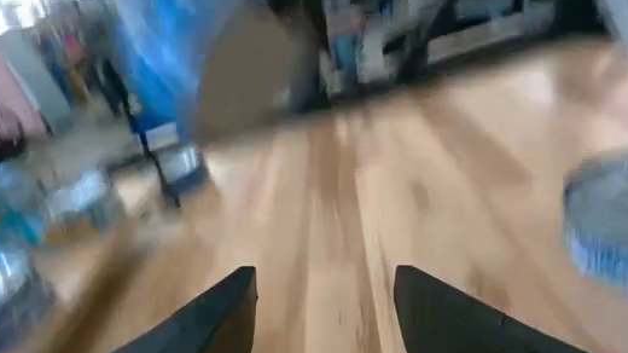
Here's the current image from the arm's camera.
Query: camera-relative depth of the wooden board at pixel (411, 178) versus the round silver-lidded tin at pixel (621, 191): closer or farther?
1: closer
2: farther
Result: 2: farther
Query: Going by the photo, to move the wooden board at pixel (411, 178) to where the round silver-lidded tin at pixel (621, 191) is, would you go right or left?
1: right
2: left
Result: 1: right
